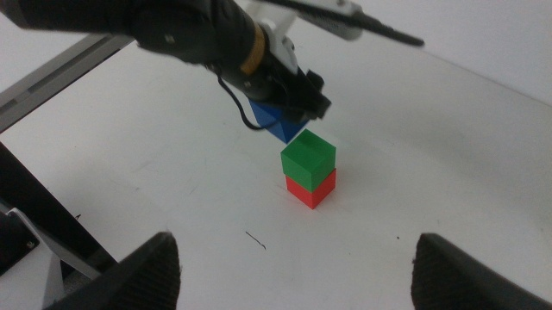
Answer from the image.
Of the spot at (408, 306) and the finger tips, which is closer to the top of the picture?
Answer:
the finger tips
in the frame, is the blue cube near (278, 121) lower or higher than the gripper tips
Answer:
higher
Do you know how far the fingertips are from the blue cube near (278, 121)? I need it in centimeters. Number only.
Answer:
29.7
